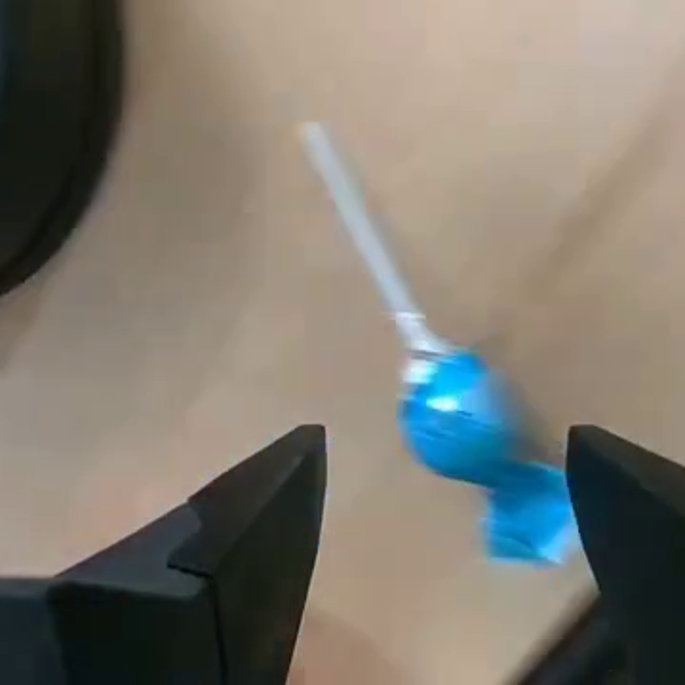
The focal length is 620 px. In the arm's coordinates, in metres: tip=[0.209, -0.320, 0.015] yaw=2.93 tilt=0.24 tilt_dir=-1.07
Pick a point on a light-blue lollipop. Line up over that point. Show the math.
Light-blue lollipop: at (455, 423)
Where the gripper would land: (460, 439)
Gap right in the picture ≈ -0.001 m
Gap up in the picture ≈ 0.003 m
Picture right, in the arm's axes = (cos(yaw), sin(yaw)) = (cos(2.93), sin(2.93)) = (-0.978, 0.210)
Picture up, in the arm's axes = (-sin(yaw), cos(yaw)) = (-0.210, -0.978)
Move = gap right × picture right + gap up × picture up = -0.001 × (-0.978, 0.210) + 0.003 × (-0.210, -0.978) = (0.000, -0.003) m
Target = tip + move = (0.209, -0.320) + (0.000, -0.003) = (0.209, -0.323) m
Distance to move = √(0.000² + (-0.003)²) = 0.003 m
Already lined up (within 0.02 m)? 0.003 < 0.02, so yes
